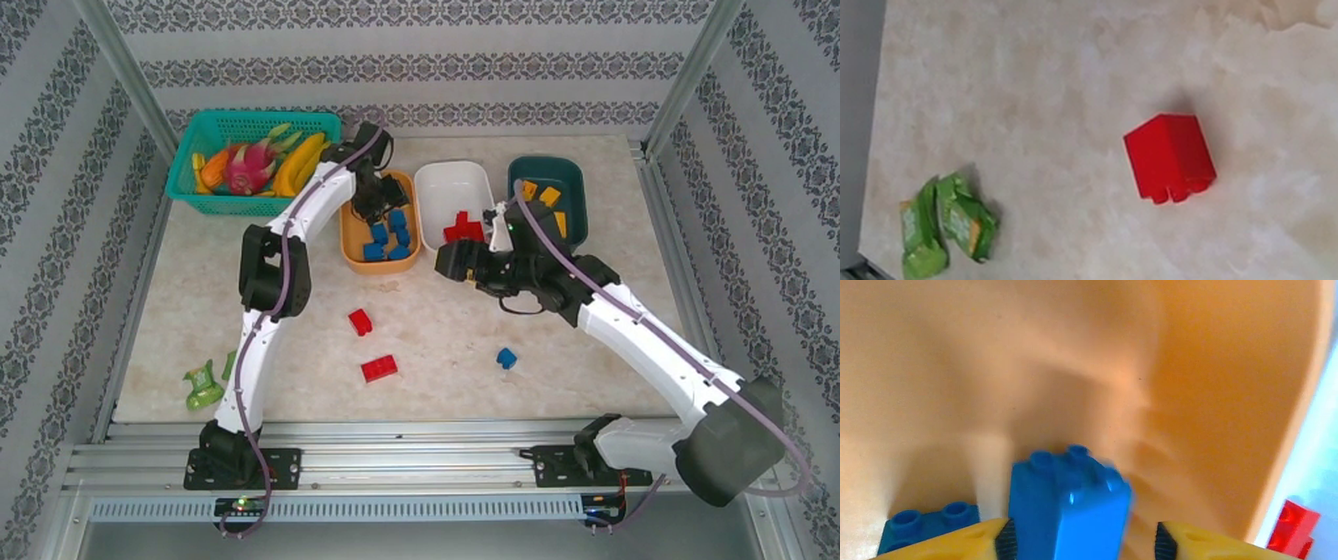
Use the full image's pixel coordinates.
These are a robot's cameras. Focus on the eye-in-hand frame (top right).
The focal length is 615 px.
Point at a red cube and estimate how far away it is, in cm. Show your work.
Location: (1169, 157)
Opposite edges: (1155, 116), (1183, 199)
Apparent size = sqrt((1183 - 1155)**2 + (199 - 116)**2) = 88 px
Real size ~ 4.7 cm
Depth = focal length * real size / apparent size = 615 * 4.7 / 88 = 32.8 cm
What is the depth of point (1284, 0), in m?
0.32
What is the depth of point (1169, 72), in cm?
37.3
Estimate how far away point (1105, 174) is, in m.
0.41
